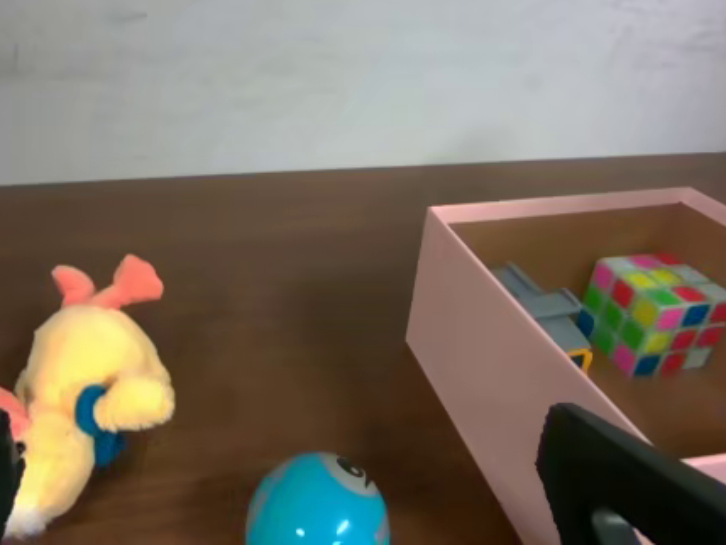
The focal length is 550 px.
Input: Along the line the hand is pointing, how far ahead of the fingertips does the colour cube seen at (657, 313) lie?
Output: 205 millimeters
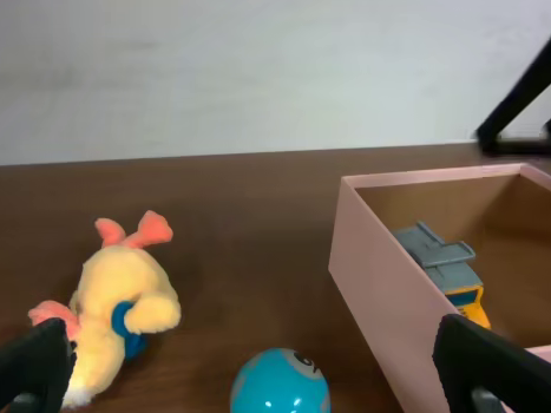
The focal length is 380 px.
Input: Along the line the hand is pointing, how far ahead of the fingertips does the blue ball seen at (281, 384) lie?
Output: 72 millimeters
